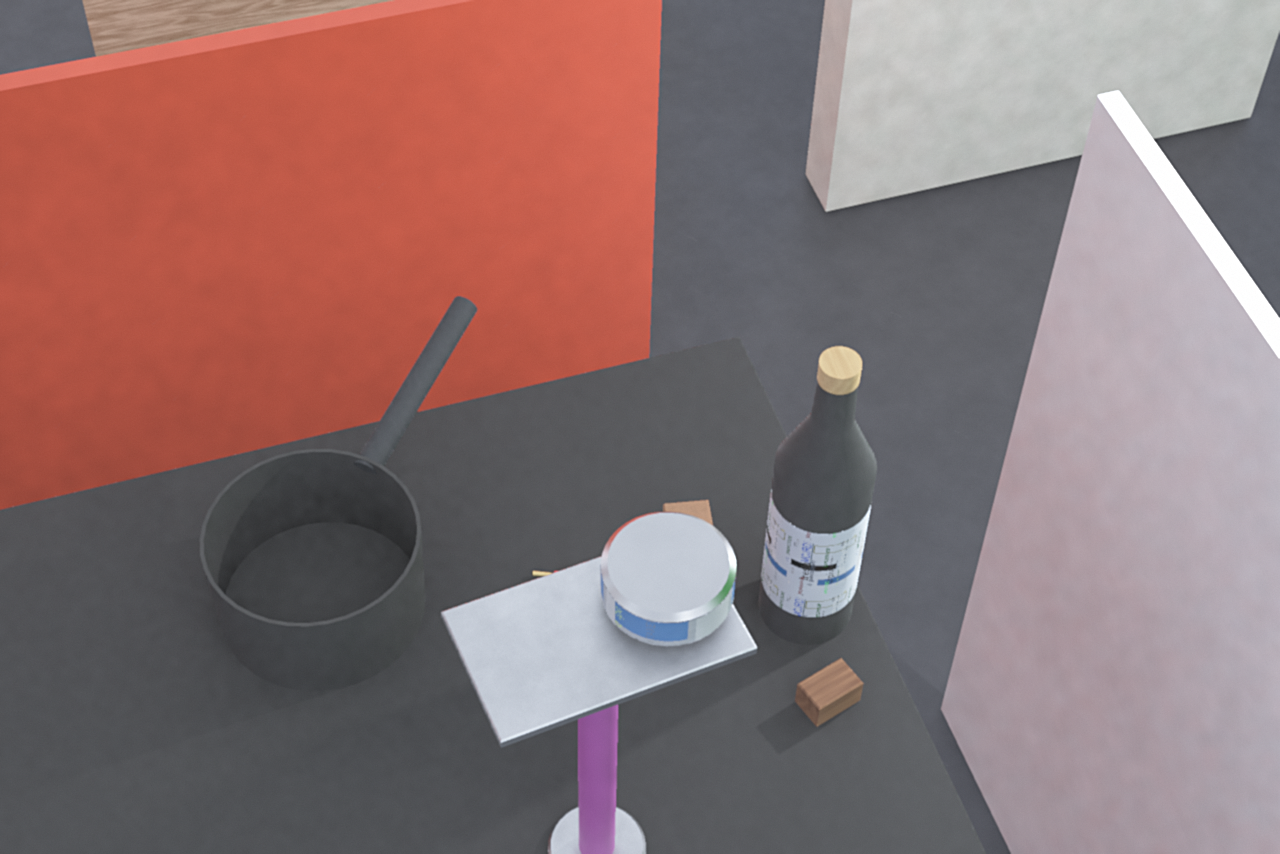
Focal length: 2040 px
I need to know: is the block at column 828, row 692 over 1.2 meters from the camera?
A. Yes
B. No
A.
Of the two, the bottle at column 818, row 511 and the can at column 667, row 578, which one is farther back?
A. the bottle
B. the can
A.
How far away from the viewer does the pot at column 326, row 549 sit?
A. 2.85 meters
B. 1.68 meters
B.
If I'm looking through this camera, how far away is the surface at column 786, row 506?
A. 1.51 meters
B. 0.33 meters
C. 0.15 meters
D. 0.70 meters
A.
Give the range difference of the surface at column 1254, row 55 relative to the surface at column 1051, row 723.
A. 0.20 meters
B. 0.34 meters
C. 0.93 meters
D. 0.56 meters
C.
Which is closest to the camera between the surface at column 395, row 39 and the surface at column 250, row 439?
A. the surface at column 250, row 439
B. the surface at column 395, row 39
B.
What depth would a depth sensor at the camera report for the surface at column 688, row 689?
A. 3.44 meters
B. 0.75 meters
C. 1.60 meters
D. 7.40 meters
C.
